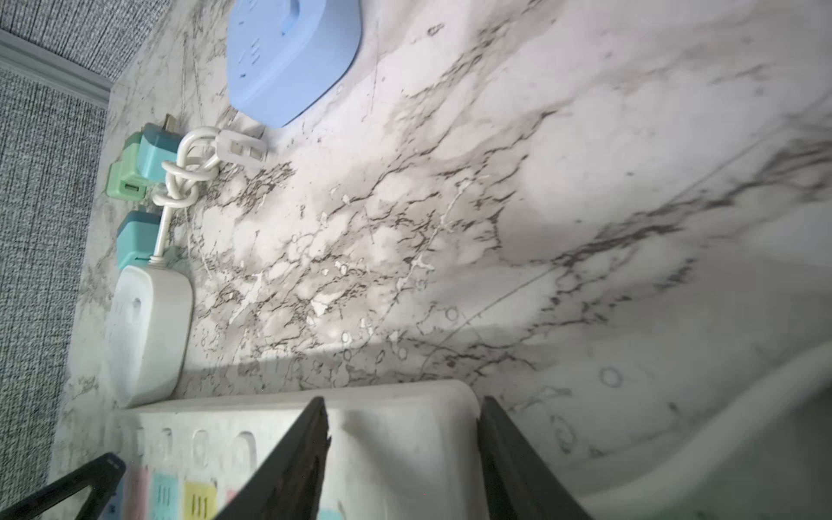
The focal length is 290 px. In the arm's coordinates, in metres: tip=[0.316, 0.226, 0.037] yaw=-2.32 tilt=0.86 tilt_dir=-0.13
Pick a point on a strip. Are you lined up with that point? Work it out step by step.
Strip: pixel (396, 418)
Going straight down, the gripper lands at: (407, 418)
Error right in the picture ≈ 0.002 m
Error up in the picture ≈ 0.003 m
Picture right, in the arm's axes = (cos(yaw), sin(yaw)) = (cos(-2.32), sin(-2.32)) = (-0.681, -0.732)
Picture up, in the arm's axes = (-sin(yaw), cos(yaw)) = (0.732, -0.681)
Move = error right × picture right + error up × picture up = 0.002 × (-0.681, -0.732) + 0.003 × (0.732, -0.681) = (0.001, -0.004) m
New position = tip + move = (0.316, 0.226) + (0.001, -0.004) = (0.317, 0.222) m
Length of the move = √(0.001² + (-0.004)²) = 0.004 m
Lined up (within 0.02 m)? 0.004 < 0.02, so yes
